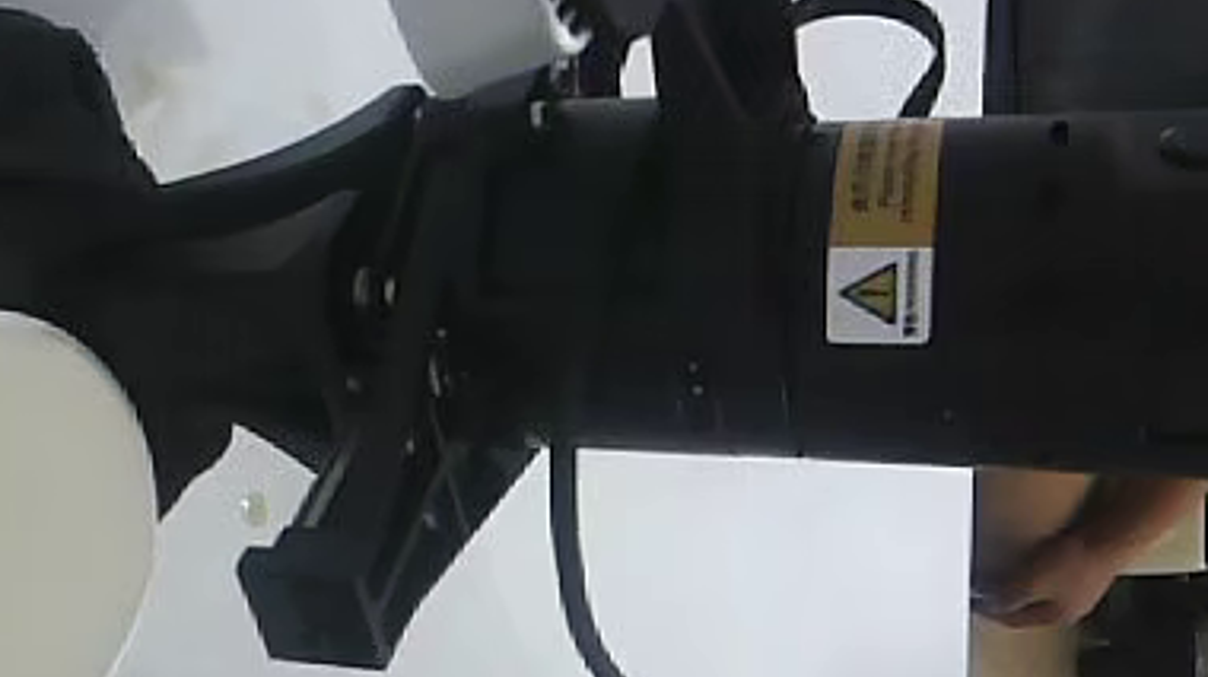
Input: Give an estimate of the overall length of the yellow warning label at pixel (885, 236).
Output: 3.2 centimetres.
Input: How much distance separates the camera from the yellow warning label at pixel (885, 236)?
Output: 21.8 centimetres.
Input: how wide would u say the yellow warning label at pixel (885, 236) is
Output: 1.4 centimetres.
